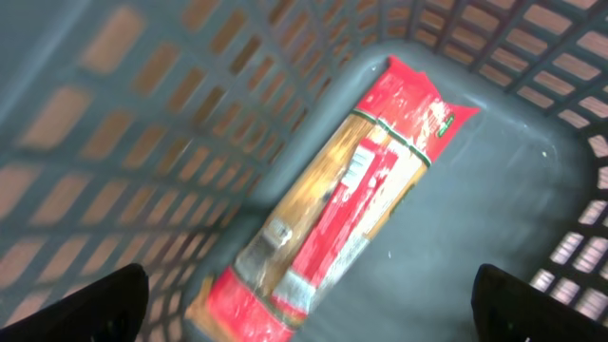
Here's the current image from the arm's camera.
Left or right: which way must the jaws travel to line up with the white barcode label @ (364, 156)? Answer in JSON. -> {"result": "right"}
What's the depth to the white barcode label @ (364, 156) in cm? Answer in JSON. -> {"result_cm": 26}
